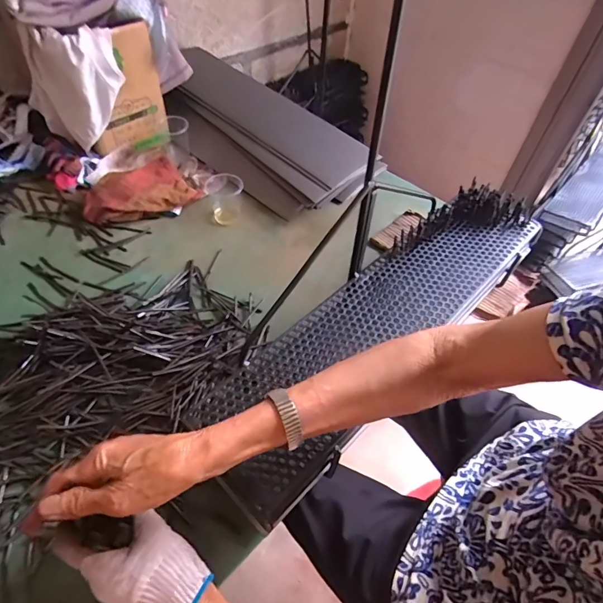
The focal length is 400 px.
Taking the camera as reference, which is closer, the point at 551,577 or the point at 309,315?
the point at 551,577

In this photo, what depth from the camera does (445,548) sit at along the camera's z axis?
46.5cm

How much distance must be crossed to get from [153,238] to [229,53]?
88.4 cm

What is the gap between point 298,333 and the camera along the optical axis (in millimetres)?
510

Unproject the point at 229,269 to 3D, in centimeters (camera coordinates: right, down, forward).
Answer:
(-12.3, -5.5, 68.8)

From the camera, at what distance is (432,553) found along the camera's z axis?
0.470 metres

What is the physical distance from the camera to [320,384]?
0.361 meters

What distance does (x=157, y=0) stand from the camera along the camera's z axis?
0.777m

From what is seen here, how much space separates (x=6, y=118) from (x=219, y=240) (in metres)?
0.594

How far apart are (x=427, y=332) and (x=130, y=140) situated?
770 mm

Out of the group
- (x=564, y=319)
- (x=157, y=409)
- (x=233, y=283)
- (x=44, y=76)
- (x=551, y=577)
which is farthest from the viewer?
(x=44, y=76)

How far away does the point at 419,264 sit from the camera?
0.593 metres

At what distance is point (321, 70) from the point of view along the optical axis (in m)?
1.373

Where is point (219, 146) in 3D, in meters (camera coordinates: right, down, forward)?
(-0.177, -0.335, 0.871)

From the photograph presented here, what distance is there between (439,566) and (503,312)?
1.266ft

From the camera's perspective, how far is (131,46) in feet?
2.498

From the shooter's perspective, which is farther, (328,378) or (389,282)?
(389,282)

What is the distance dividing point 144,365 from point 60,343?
11.7 centimetres

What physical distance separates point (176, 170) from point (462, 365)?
699mm

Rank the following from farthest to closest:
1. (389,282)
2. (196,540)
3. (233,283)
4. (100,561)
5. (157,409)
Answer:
(233,283) > (389,282) > (157,409) > (196,540) > (100,561)

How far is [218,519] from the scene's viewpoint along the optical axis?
0.452 metres

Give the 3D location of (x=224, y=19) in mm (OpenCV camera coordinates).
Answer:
(-233, -849, 1210)

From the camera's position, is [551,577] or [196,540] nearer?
[551,577]
